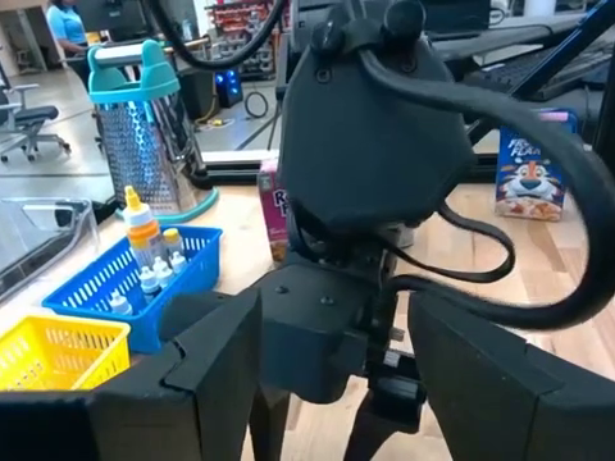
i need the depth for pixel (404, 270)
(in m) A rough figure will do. ~0.45 metres
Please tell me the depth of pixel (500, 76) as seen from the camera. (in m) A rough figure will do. ~0.76 metres
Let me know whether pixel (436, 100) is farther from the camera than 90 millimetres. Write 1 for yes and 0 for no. 1
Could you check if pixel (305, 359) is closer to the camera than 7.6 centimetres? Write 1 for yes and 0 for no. 0
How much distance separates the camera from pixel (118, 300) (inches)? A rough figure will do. ~15 inches
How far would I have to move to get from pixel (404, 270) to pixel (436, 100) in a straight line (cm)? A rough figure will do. ~35 centimetres
